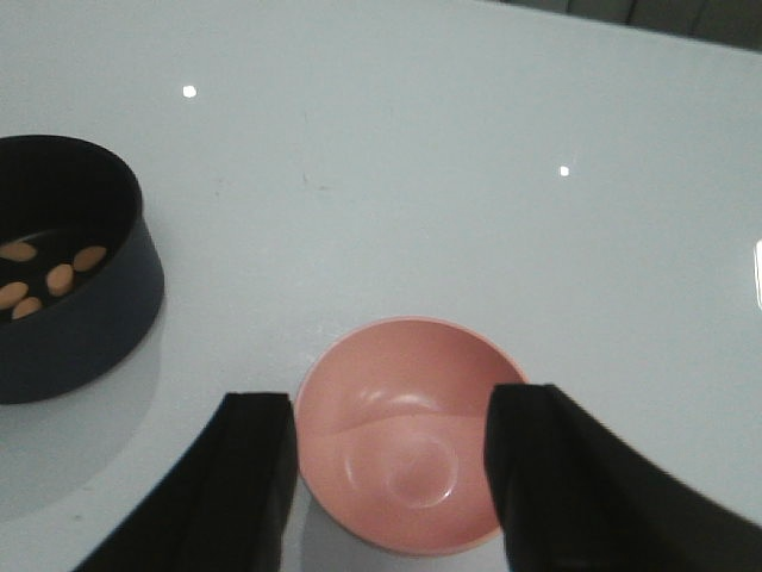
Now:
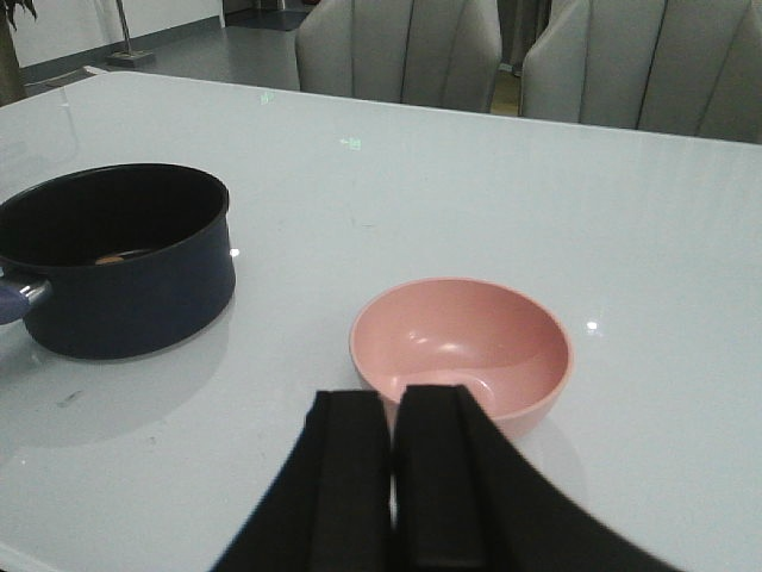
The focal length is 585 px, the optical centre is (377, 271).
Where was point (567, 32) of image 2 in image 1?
out of view
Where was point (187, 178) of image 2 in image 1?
[91, 155]
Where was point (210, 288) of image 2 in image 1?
[130, 316]
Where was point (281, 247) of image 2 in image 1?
[220, 219]
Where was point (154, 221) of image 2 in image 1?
[59, 199]
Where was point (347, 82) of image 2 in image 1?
out of view
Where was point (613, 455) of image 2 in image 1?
hidden
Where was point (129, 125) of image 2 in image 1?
[29, 13]
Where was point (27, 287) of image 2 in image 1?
out of view
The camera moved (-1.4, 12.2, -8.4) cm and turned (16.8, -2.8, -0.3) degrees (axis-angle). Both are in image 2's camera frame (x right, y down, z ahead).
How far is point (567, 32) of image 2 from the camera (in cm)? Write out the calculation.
In image 1: out of view, so can't triangulate
Depth: about 112.5 cm
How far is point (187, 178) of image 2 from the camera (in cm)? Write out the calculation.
In image 1: (91, 155)
Lens distortion: small
Without the rotation = (91, 155) rotated by (-16.8, 2.8, 0.3) degrees = (130, 327)
Parallax in y = 327 - 178 = 149 px
Pixels from centre = 327 - 271 = 56 px
Depth = (focal length * move down - pixels from centre * move ahead) / parallax = (585 * 12.2 - 56 * (-8.4)) / 149 = (7137 - (-470.4)) / 149 = 7607.4 / 149 = 51.1 cm
